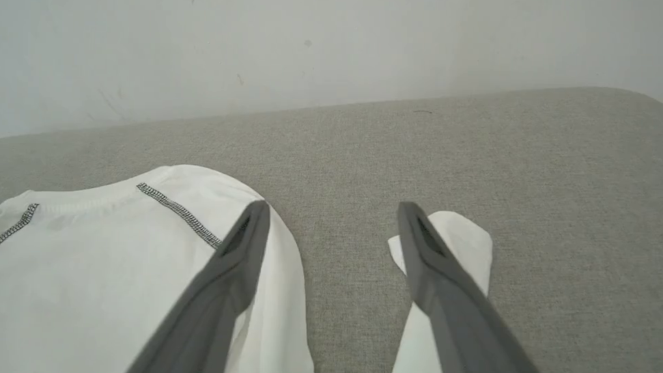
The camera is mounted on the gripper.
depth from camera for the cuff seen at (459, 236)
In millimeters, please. Somewhere near 232 millimeters.
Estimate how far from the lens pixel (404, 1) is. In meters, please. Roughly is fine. Roughly 0.46 meters from the viewpoint.
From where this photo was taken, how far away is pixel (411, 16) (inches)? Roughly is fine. Somewhere near 18 inches.
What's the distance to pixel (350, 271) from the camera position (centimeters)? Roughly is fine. Somewhere near 23 centimeters.
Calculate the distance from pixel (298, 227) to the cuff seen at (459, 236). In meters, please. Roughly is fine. roughly 0.12 meters
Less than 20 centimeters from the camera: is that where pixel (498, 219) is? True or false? False.
